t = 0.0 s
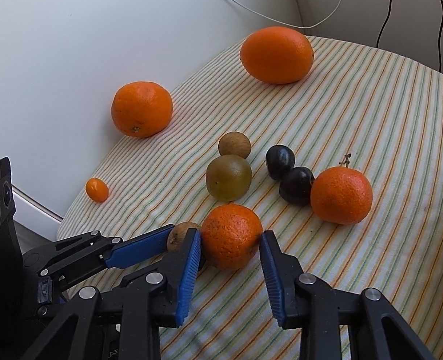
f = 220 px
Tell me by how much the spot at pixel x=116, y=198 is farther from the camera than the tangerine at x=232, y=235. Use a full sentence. From the viewpoint, the spot at pixel x=116, y=198 is farther than the tangerine at x=232, y=235 by approximately 103 mm.
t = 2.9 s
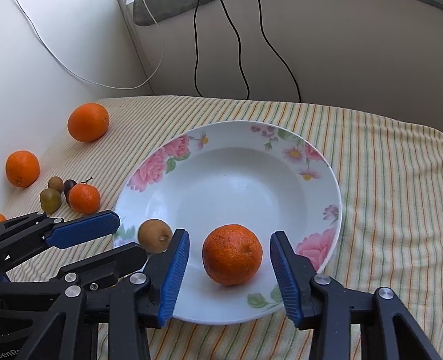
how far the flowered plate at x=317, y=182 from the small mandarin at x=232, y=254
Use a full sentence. The small mandarin at x=232, y=254 lies at a distance from the flowered plate at x=317, y=182 of about 83 mm.
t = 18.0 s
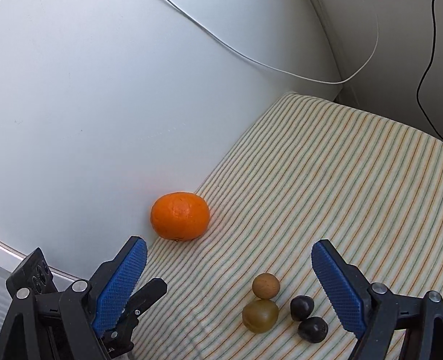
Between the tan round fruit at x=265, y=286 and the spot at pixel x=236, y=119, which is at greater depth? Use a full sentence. In this photo, of the tan round fruit at x=265, y=286 and the spot at pixel x=236, y=119, the more distant one is the spot at pixel x=236, y=119.
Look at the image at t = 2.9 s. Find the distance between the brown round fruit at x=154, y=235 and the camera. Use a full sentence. The brown round fruit at x=154, y=235 has a depth from the camera of 147 mm.
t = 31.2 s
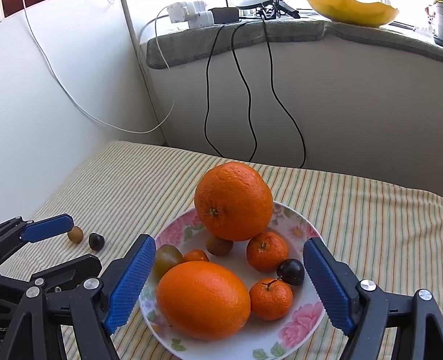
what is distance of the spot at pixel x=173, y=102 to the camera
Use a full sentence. The distance from the camera to the spot at pixel x=173, y=102 is 523 mm.
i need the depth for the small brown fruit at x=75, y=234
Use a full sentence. Looking through the camera, the small brown fruit at x=75, y=234 is about 273 mm away.
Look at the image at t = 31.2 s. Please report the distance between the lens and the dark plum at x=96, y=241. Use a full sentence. The dark plum at x=96, y=241 lies at roughly 264 mm from the camera.
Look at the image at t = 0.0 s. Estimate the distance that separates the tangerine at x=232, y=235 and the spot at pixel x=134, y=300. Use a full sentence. The estimated distance from the spot at pixel x=134, y=300 to the tangerine at x=232, y=235 is 57 mm.
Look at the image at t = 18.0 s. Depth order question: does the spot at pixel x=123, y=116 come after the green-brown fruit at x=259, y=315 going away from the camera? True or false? True
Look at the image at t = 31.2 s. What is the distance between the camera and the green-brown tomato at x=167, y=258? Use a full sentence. The green-brown tomato at x=167, y=258 lies at roughly 196 mm from the camera.
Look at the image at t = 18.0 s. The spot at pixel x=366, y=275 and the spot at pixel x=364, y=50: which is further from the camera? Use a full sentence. Depth comparison of the spot at pixel x=366, y=275 and the spot at pixel x=364, y=50: the farther is the spot at pixel x=364, y=50.
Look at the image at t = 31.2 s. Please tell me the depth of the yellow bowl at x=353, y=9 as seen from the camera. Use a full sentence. The camera sees the yellow bowl at x=353, y=9 at a depth of 222 mm.
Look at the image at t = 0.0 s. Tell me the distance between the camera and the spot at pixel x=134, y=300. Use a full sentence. Relative to the camera, the spot at pixel x=134, y=300 sits at a depth of 61 mm.
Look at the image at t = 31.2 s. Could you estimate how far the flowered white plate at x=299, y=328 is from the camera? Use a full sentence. The distance from the camera to the flowered white plate at x=299, y=328 comes out to 140 mm.
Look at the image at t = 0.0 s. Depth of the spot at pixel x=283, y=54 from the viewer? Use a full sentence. From where the picture was taken, the spot at pixel x=283, y=54 is about 176 mm away.
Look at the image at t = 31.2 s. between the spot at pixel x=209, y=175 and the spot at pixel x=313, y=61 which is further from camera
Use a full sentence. From the camera's viewpoint, the farther of the spot at pixel x=209, y=175 and the spot at pixel x=313, y=61 is the spot at pixel x=313, y=61.
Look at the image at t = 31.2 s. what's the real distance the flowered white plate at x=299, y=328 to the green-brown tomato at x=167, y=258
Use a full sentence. Going straight from the flowered white plate at x=299, y=328 to the green-brown tomato at x=167, y=258 covers 132 mm.
